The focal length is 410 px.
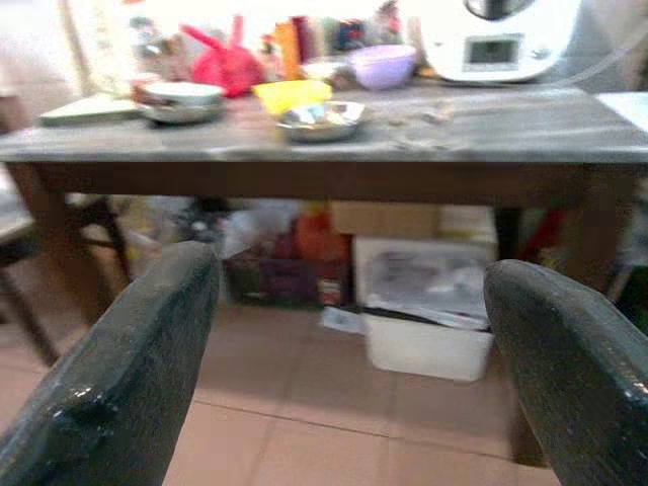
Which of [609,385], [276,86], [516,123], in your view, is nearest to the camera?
[609,385]

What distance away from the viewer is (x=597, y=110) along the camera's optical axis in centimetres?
64.0

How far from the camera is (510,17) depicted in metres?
0.832

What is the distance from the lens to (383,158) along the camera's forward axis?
0.564 m

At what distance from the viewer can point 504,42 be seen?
2.709ft

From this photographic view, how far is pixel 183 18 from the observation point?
1129 mm

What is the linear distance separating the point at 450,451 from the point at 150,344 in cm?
100.7

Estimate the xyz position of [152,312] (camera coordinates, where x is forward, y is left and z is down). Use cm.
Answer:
(6.8, 2.9, 1.2)

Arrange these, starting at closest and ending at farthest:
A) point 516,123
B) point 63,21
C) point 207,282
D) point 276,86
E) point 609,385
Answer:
point 609,385 < point 207,282 < point 516,123 < point 276,86 < point 63,21

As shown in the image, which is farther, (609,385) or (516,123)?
(516,123)

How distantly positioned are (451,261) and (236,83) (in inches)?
26.95

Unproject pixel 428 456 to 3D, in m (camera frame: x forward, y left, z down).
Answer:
(0.904, -0.223, 0.476)

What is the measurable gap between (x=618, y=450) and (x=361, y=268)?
1111mm

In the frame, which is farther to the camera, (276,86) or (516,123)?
(276,86)

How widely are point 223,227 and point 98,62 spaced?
2.131ft

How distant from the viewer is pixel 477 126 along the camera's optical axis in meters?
0.613

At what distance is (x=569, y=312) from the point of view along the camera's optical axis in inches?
2.83

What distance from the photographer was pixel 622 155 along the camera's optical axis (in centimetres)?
49.4

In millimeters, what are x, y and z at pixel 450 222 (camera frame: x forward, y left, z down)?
(1144, -340, -53)

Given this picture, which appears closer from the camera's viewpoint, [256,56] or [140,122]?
[140,122]

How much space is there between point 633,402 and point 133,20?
1216mm

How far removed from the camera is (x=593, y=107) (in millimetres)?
654

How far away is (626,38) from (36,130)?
1.371 meters
